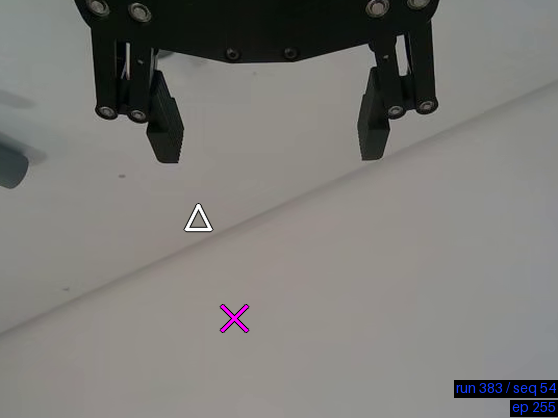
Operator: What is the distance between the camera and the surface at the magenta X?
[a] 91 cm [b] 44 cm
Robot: [b] 44 cm
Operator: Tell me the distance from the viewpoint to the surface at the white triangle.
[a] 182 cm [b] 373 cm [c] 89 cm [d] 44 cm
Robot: [d] 44 cm
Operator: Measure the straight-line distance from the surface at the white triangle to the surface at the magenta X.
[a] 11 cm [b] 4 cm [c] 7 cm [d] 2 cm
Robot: [a] 11 cm
